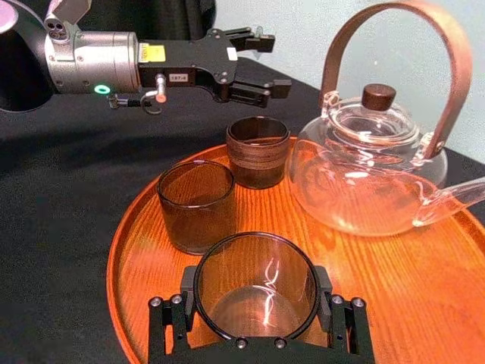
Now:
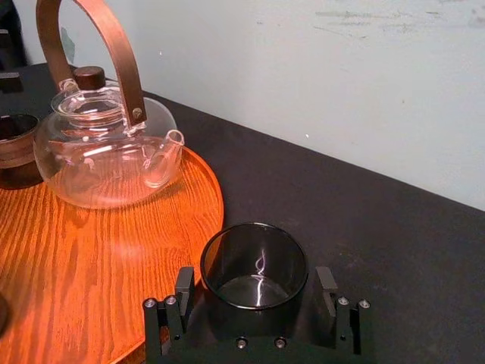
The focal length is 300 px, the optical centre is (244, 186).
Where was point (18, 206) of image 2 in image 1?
[260, 208]
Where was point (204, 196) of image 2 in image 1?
[462, 244]
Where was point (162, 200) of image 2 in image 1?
[413, 240]
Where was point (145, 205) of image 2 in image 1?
[395, 241]
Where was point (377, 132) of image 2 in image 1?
out of view
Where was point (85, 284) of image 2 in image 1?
hidden
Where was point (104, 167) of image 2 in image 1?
[379, 195]
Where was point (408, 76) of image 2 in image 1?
out of view
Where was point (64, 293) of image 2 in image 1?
hidden
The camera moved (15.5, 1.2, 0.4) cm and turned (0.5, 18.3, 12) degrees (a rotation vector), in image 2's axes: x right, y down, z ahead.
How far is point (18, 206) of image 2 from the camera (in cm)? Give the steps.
Match in image 1: (260, 208)
Lens distortion: small
Corrected for the turn = (260, 208) rotated by (-0.5, -18.3, -12) degrees = (168, 218)
Parallax in x = 168 − 18 = 150 px
Pixels from centre = 168 − 244 = -76 px
Depth = (focal length × move right − pixels from centre × move ahead) / parallax = (300 × 15.5 − (-76) × 0.4) / 150 = (4650 − (-30.4)) / 150 = 4680.4 / 150 = 31.2 cm
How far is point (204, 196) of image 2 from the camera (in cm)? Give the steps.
Match in image 1: (462, 244)
Lens distortion: small
Corrected for the turn = (462, 244) rotated by (-0.5, -18.3, -12) degrees = (346, 207)
Parallax in x = 346 − 204 = 142 px
Pixels from centre = 346 − 244 = 102 px
Depth = (focal length × move right − pixels from centre × move ahead) / parallax = (300 × 15.5 − 102 × 0.4) / 142 = (4650 − 40.8) / 142 = 4609.2 / 142 = 32.5 cm
